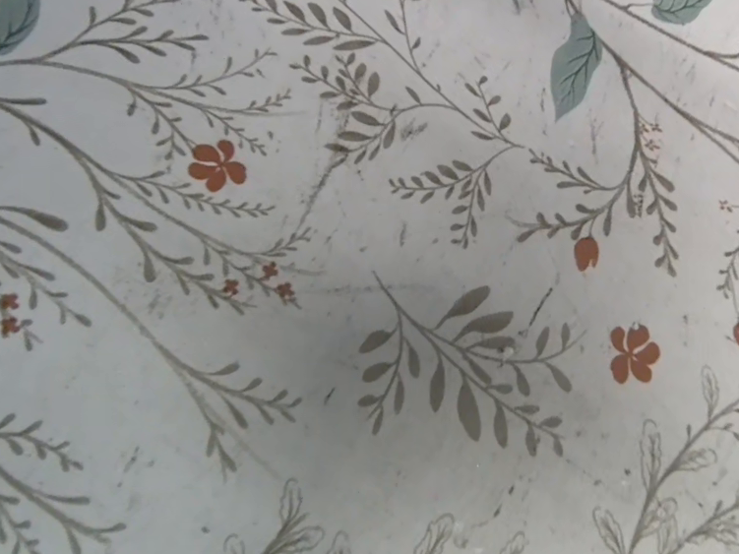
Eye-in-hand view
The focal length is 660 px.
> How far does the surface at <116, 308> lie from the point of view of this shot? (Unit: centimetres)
roughly 18.6cm
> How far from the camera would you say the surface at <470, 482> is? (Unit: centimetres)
roughly 17.5cm
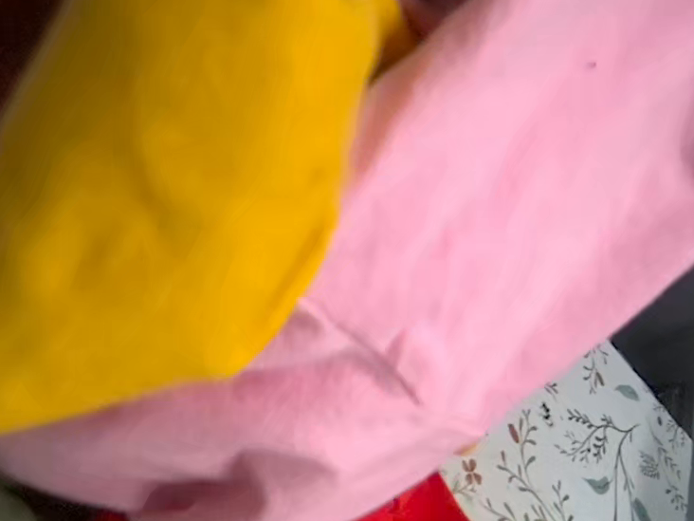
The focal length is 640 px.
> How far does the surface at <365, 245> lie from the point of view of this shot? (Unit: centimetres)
roughly 10.2cm
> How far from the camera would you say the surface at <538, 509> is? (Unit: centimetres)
roughly 37.4cm
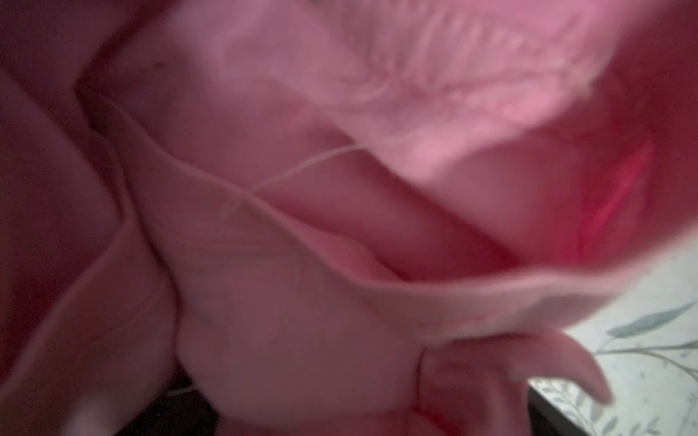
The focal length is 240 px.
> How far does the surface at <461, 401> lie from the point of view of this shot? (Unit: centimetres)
roughly 6.0cm
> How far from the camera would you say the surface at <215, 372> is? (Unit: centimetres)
roughly 6.6cm
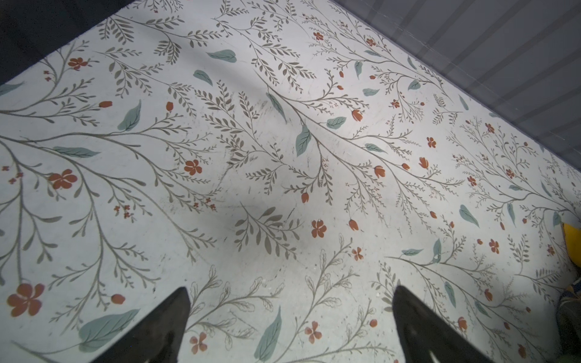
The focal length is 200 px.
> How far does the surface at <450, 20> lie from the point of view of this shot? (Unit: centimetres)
roughly 32.8cm
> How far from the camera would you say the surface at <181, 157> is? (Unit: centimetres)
roughly 18.5cm
